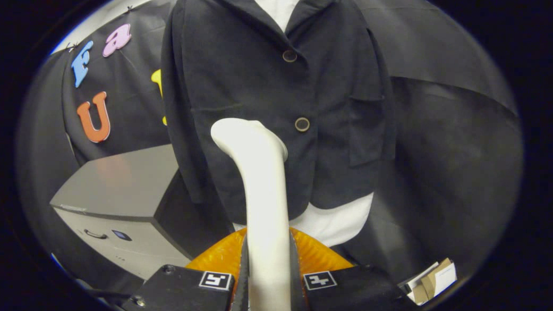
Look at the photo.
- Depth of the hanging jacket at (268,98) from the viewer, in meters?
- 0.222 m
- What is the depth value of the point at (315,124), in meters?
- 0.249 m
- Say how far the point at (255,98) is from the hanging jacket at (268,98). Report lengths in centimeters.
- 1.7 cm
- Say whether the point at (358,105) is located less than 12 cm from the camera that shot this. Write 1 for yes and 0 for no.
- 0
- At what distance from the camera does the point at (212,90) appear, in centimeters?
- 20.5 cm
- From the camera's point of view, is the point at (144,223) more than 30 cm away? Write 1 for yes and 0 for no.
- 0
